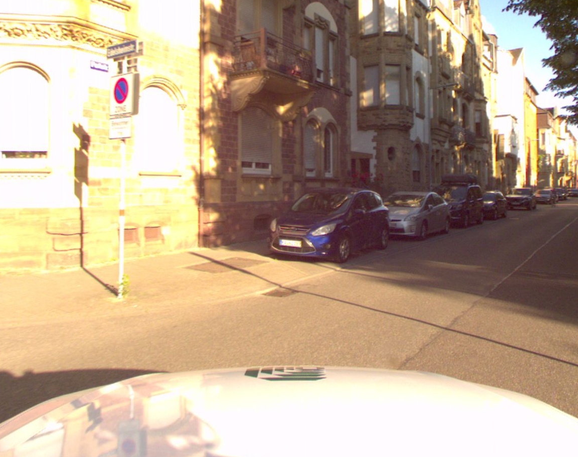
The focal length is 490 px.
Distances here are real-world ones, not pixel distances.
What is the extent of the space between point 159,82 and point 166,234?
137 inches

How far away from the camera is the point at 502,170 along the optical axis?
46.8 meters

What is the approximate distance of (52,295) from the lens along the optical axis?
7259mm

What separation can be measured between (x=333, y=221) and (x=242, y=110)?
421cm

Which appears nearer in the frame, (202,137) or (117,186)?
(117,186)

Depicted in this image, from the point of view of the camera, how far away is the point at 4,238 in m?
9.05

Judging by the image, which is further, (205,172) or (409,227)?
(409,227)

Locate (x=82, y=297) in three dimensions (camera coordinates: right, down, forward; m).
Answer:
(-3.02, 0.97, 7.19)

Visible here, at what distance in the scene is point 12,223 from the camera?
906 cm

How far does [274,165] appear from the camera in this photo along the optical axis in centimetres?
1485

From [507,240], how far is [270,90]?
8.85m

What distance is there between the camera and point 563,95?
2162 centimetres

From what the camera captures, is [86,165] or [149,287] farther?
[86,165]

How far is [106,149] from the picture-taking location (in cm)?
994

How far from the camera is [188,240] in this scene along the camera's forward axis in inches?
473

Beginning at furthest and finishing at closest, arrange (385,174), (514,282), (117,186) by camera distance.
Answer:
(385,174)
(117,186)
(514,282)

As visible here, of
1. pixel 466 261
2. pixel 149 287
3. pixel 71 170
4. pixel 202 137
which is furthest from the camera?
pixel 202 137

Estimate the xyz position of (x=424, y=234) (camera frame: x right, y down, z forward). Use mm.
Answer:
(4224, 159, 15457)

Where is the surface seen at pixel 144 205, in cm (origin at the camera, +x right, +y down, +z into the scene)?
(-325, -52, 1088)

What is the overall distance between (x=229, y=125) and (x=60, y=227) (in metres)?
5.26

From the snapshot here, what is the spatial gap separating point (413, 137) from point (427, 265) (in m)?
16.6

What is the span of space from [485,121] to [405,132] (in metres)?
16.9

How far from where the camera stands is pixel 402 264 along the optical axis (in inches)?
424
